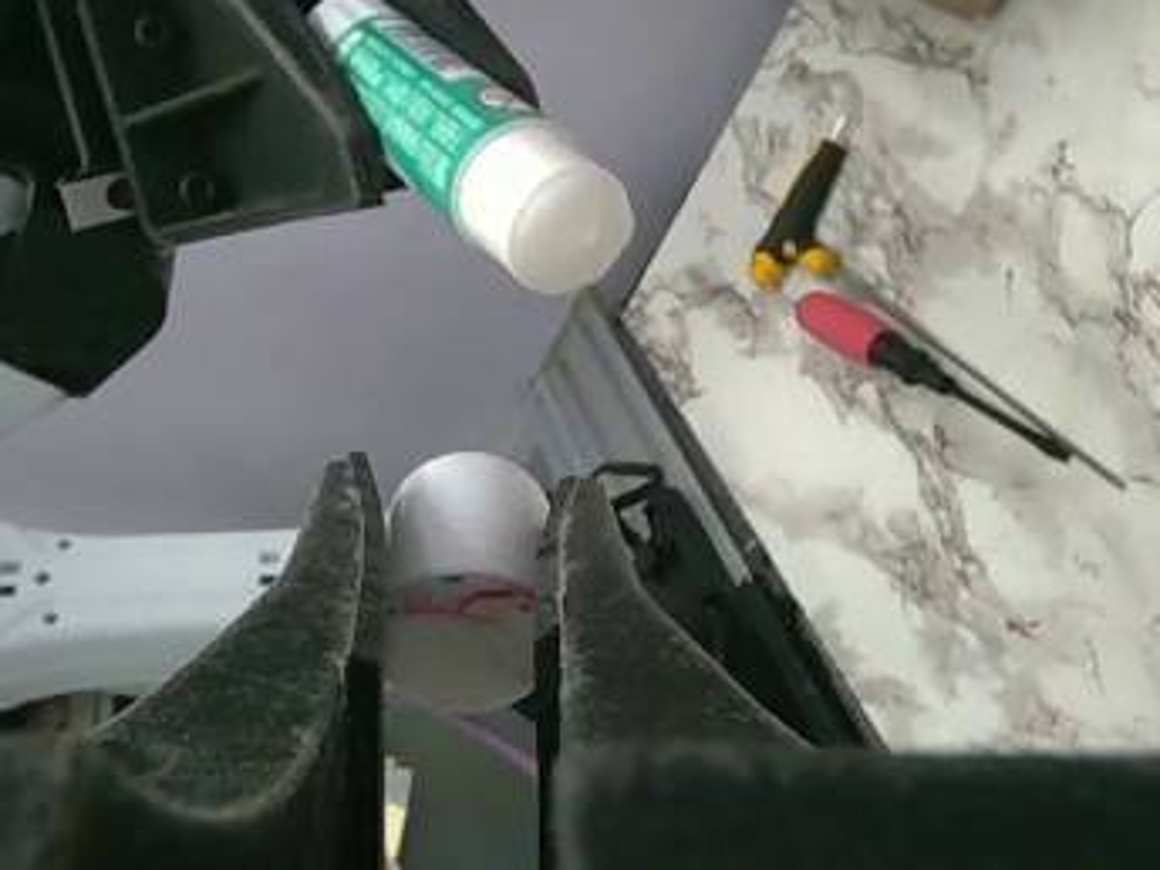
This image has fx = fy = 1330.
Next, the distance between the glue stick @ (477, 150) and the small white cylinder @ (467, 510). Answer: approximately 5.0 centimeters
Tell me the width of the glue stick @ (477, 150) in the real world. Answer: approximately 1.8 centimeters
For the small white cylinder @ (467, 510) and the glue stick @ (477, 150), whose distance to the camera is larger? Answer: the glue stick
